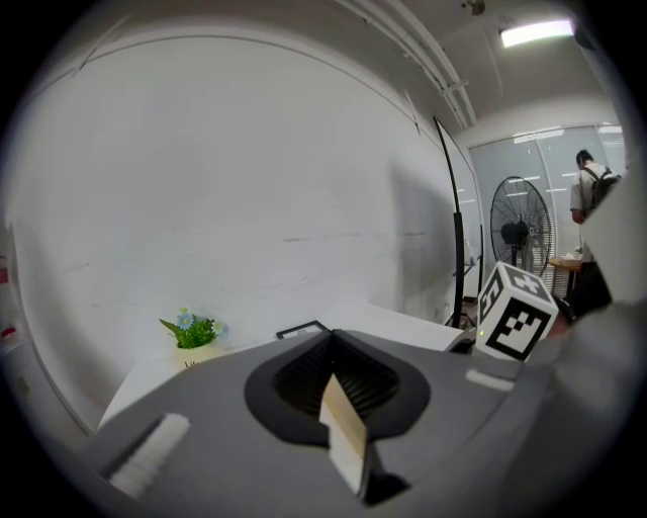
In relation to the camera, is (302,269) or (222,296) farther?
(302,269)

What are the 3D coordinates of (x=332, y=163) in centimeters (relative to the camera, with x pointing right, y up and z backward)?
(2.6, 37.6, -54.8)

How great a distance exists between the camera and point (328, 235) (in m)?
0.54

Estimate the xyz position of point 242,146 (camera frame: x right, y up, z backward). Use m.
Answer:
(-0.259, 0.349, -0.377)

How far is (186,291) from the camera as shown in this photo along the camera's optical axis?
1.041 feet

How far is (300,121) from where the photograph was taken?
0.47 meters

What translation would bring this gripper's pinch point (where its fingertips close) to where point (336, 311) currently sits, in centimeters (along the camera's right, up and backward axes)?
(3.3, -15.1, -45.9)

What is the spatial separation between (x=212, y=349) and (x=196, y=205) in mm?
371

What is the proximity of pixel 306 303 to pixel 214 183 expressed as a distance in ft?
1.53

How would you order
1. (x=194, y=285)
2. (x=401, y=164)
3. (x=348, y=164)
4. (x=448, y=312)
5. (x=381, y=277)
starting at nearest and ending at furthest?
(x=194, y=285) → (x=348, y=164) → (x=381, y=277) → (x=401, y=164) → (x=448, y=312)

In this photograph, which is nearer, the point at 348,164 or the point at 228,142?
the point at 228,142

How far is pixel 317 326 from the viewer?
487 mm

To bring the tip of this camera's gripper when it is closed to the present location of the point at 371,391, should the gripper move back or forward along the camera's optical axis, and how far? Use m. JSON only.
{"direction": "back", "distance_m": 0.044}

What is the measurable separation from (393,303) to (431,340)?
16.85 inches

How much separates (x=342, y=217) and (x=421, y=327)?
0.48 metres

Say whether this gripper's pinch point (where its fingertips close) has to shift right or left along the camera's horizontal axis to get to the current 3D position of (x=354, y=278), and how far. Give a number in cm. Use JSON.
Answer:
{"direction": "right", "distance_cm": 11.0}

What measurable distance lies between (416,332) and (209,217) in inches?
26.81

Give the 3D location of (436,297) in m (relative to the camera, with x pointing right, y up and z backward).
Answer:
(0.953, -0.344, -1.125)

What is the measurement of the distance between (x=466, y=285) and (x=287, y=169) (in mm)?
2785

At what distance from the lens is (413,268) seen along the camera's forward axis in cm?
87.5

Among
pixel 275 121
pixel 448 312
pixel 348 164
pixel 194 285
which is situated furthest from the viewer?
pixel 448 312

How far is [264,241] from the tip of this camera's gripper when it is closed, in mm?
386

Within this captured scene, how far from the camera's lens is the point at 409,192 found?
2.802 feet

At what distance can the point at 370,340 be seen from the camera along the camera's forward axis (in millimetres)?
89

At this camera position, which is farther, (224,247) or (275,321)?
(275,321)

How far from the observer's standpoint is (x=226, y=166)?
361 mm

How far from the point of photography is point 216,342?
307 mm
